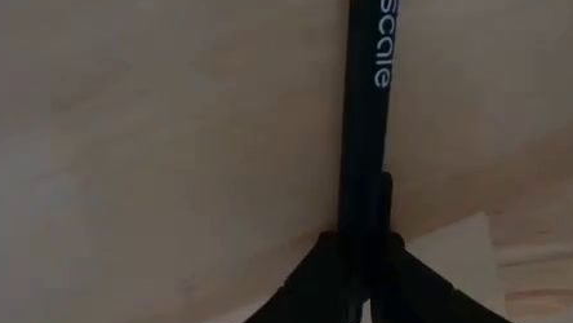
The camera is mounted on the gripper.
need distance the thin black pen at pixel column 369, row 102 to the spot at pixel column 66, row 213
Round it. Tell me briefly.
Best guess: 0.08 m.
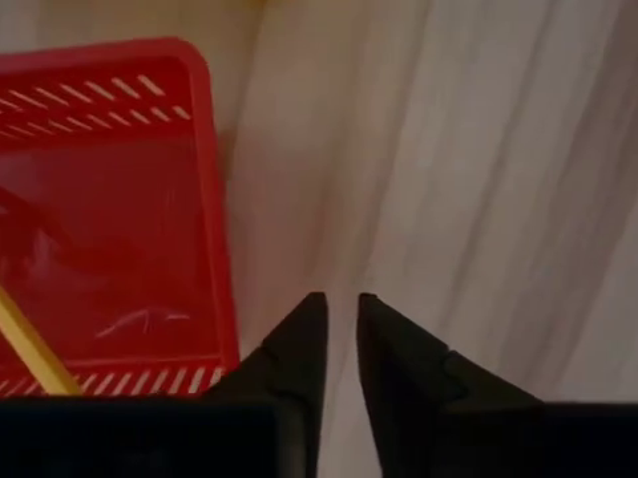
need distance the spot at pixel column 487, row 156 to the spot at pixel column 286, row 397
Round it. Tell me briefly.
Best guess: 0.13 m.
